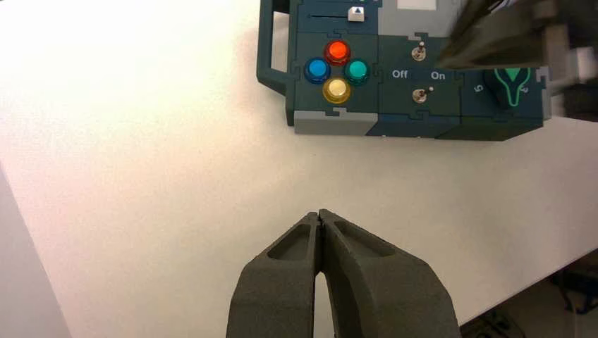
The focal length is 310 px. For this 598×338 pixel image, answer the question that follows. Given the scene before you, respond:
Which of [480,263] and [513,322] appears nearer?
[480,263]

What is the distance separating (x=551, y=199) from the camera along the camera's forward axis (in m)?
0.44

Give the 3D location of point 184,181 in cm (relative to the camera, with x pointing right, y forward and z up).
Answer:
(-16.2, 43.5, -1.4)

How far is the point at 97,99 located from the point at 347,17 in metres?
0.37

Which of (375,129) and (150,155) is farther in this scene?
(150,155)

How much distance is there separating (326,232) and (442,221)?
37.1cm

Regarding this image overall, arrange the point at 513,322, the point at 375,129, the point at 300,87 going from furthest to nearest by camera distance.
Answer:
1. the point at 513,322
2. the point at 375,129
3. the point at 300,87

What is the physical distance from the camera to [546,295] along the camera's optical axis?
2.121ft

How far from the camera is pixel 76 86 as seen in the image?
1.479 feet

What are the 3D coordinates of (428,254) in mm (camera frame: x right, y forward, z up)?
(182, 426, -117)

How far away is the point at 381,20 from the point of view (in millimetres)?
373

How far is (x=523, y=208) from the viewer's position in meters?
0.43

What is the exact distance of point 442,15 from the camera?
14.77 inches

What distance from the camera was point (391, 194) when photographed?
0.43 m

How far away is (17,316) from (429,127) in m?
0.60

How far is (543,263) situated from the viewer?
1.404 ft

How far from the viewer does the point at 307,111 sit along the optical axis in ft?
1.18

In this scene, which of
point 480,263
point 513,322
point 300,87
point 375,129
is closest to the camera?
point 300,87

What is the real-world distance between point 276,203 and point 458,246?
26.5 centimetres

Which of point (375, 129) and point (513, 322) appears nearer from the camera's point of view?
point (375, 129)

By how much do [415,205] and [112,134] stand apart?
45.0 centimetres

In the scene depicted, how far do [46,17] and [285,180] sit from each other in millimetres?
445

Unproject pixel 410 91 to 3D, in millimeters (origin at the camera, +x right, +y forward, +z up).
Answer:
(134, 363, 95)
